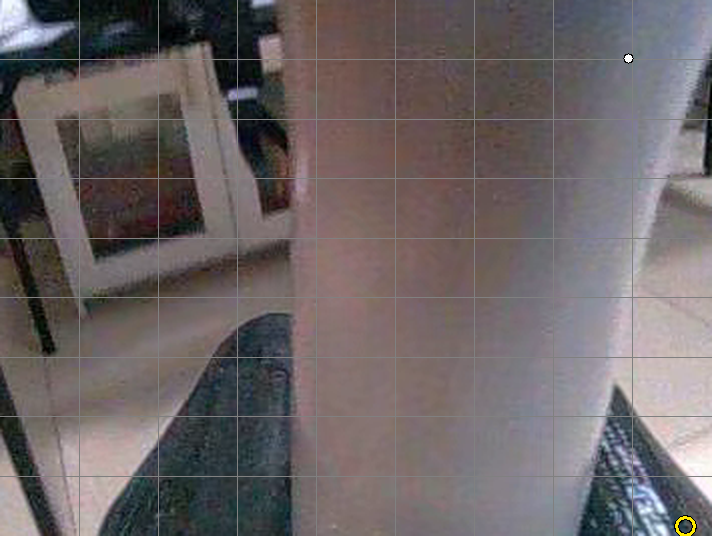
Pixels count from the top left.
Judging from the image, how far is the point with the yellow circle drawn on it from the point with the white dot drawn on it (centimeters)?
3.6 cm
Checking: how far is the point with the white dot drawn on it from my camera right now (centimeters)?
4.8 cm
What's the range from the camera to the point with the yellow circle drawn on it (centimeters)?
6.3 cm
